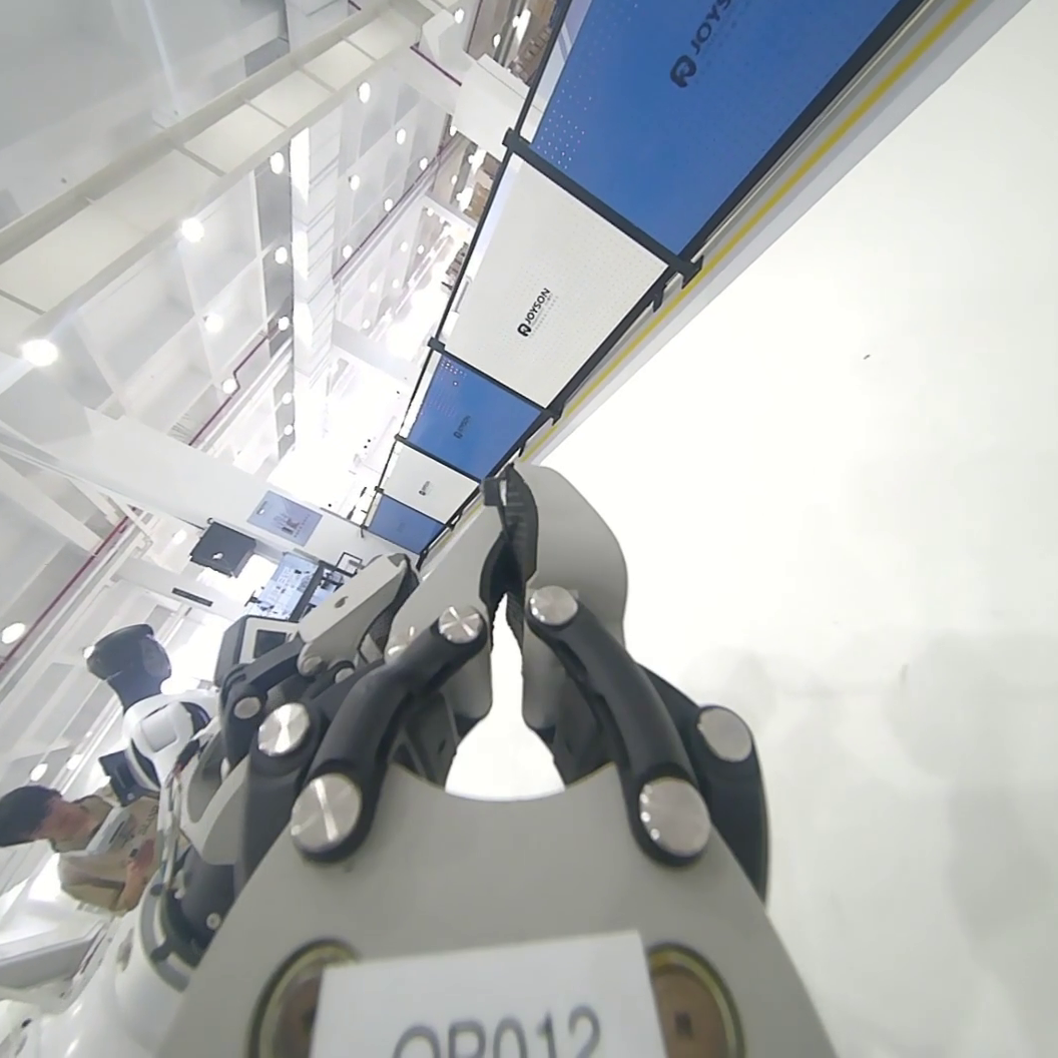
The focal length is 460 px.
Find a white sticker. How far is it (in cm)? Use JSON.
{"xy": [480, 986], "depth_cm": 4.7}
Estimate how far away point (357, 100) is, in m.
5.128
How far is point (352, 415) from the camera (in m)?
6.243
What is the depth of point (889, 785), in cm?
15.7
